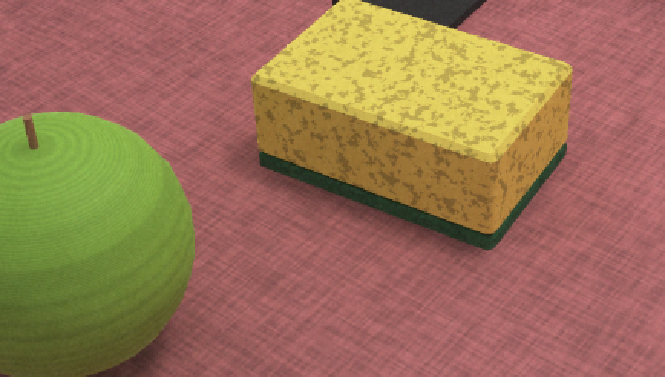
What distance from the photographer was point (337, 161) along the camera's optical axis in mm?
441

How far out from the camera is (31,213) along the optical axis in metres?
0.35

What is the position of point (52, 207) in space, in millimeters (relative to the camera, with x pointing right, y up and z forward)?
(-74, -5, 350)

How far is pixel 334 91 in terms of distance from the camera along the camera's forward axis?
0.43 metres

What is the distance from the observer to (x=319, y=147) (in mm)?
442

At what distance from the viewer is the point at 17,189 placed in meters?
0.35

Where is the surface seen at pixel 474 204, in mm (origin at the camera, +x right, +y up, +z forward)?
(45, -5, 417)

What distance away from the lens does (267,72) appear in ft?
1.45

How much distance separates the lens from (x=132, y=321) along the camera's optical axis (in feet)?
1.19

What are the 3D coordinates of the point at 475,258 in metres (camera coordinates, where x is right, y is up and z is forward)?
(0.047, -0.023, 0.425)

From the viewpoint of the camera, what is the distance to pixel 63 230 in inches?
13.74

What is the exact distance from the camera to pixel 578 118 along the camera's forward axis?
47.9cm
